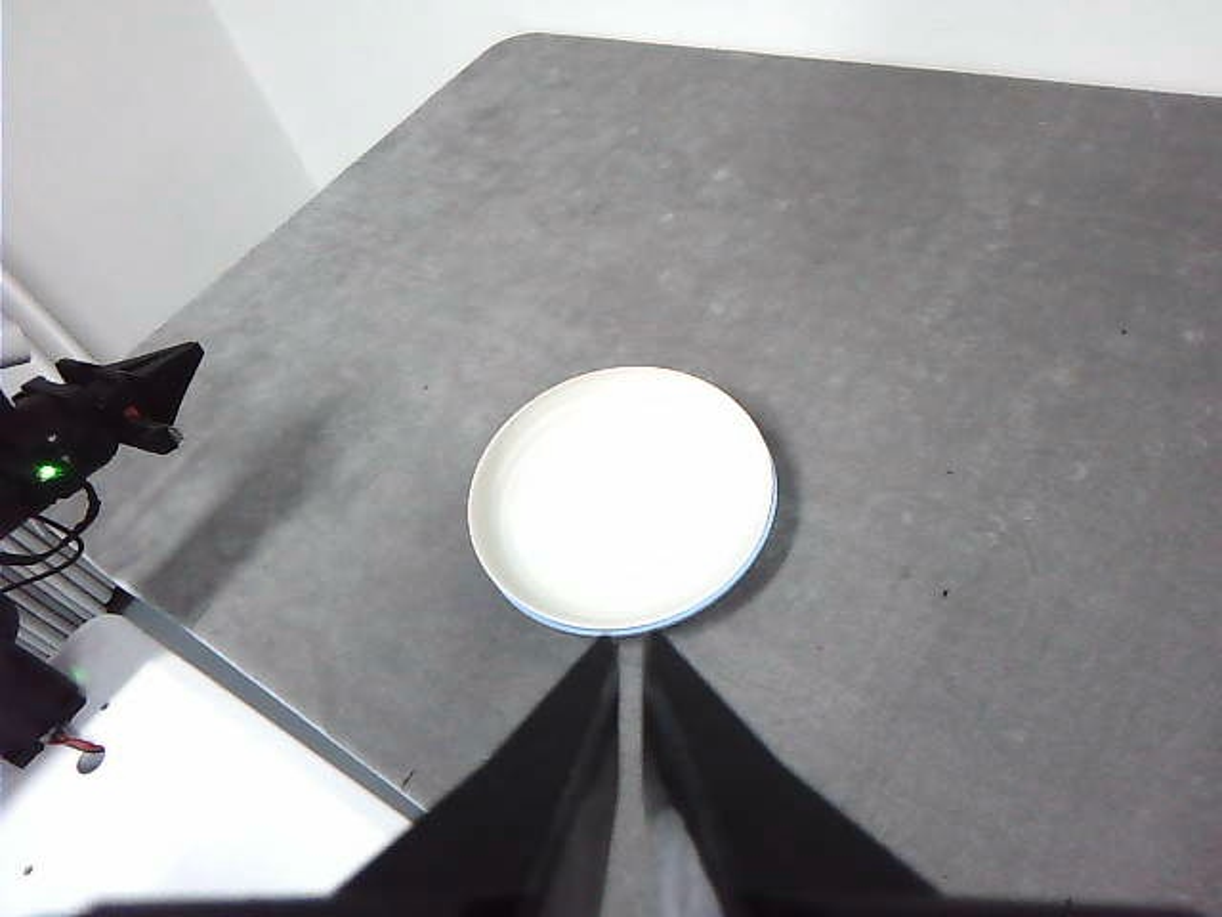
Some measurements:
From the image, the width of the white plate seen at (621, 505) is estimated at 20.1 cm.
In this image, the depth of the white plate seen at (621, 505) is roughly 57.6 cm.
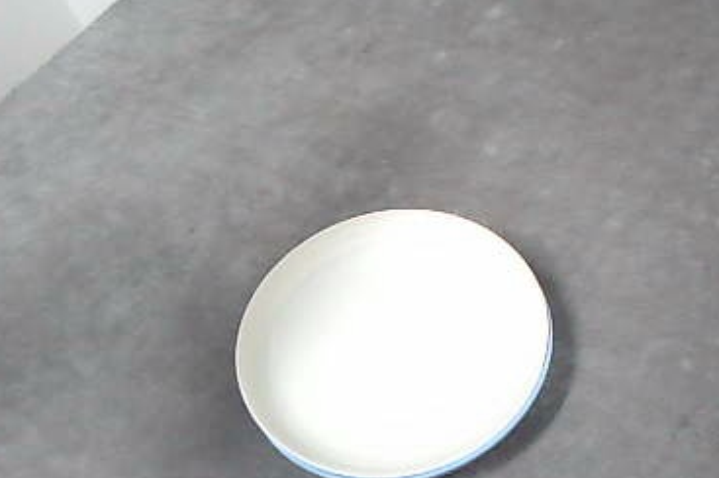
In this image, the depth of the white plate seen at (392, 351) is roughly 57.6 cm.
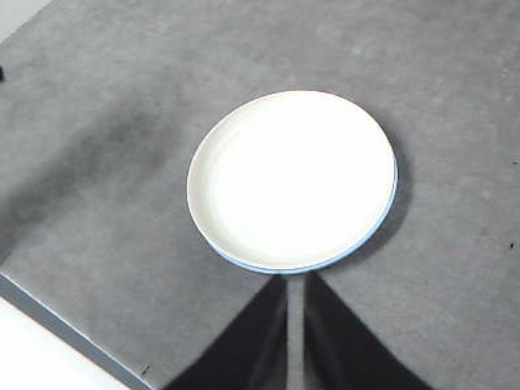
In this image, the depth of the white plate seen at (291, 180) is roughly 58.0 cm.
